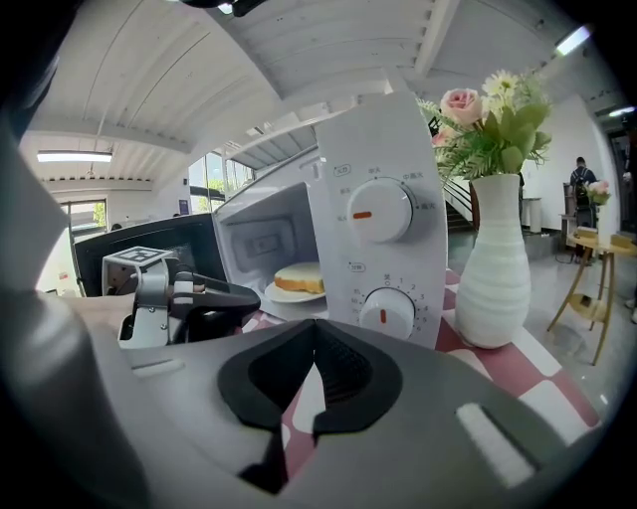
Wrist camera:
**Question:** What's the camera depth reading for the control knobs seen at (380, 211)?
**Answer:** Roughly 3.1 inches.

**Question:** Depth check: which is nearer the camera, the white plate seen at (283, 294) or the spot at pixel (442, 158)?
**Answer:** The spot at pixel (442, 158).

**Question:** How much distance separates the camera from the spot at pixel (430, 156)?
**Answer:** Roughly 2.7 inches.

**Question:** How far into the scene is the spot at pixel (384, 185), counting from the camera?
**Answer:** Roughly 3.0 inches.

